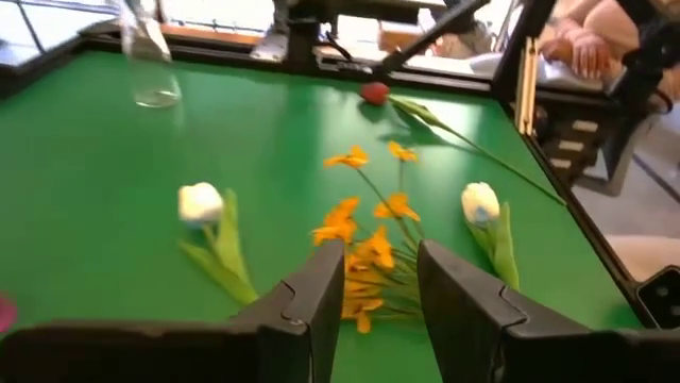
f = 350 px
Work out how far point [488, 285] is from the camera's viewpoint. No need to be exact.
0.07 metres

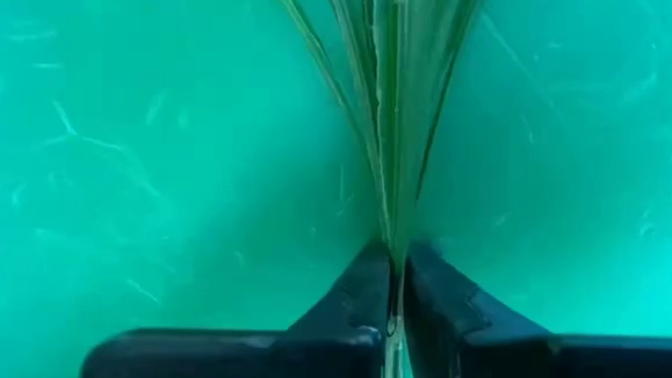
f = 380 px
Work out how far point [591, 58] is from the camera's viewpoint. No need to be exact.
0.08 metres

